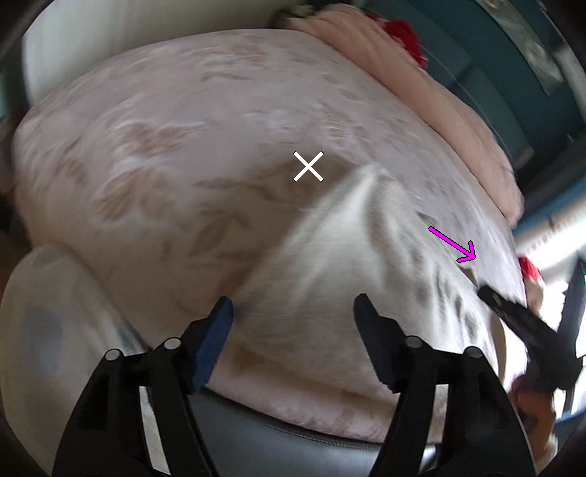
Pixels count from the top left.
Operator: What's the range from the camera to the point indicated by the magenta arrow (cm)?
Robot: Close to 38.9 centimeters.
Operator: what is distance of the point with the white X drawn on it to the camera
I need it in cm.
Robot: The point with the white X drawn on it sits about 23.2 centimeters away.
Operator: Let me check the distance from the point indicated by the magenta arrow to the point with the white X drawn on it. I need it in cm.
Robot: Roughly 44.2 centimeters in a straight line.
